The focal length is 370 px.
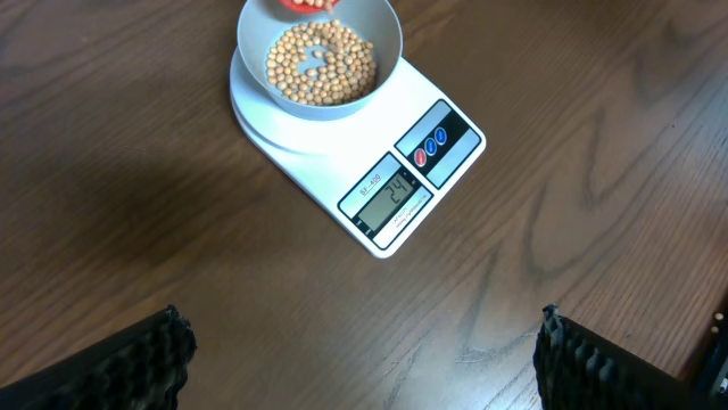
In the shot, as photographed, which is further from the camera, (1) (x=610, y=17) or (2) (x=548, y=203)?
(1) (x=610, y=17)

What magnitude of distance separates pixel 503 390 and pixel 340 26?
33.7 centimetres

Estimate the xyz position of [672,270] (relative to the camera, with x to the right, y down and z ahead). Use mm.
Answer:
(294, 63, 351)

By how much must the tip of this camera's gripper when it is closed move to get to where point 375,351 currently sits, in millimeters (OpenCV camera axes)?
(9, 86, 206)

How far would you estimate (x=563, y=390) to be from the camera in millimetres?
87

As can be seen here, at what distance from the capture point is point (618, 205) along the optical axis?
0.36 m

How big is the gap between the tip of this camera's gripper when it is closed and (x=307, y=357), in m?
0.22

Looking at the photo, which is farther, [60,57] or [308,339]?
[60,57]

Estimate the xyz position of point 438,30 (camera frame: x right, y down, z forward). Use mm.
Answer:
(76, -184, 387)

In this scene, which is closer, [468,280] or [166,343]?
[166,343]

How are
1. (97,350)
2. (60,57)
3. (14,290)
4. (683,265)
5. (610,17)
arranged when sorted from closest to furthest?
(97,350) < (14,290) < (60,57) < (683,265) < (610,17)

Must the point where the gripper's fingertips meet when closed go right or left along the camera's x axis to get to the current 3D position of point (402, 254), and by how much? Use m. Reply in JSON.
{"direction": "right", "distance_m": 0.032}

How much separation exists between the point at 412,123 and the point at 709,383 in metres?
0.34

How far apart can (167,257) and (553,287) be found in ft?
1.10

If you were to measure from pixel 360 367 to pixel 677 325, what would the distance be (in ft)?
0.97

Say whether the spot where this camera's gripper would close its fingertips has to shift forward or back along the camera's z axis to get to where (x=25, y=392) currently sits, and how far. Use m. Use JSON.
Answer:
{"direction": "back", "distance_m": 0.039}

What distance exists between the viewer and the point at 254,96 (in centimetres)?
29.8

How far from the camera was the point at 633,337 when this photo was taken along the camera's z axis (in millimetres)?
330

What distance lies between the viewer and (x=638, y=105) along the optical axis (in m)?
0.39

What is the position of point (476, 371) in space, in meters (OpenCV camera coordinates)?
(0.092, 0.139, 0.306)

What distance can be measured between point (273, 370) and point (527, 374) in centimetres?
21.1

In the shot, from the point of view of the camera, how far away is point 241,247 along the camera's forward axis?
12.15 inches

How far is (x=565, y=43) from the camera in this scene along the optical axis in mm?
403

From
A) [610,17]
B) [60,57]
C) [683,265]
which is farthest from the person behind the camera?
[610,17]

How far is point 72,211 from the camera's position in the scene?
0.985 ft

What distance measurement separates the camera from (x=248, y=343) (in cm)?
29.1

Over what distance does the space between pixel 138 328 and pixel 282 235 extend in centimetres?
23.6
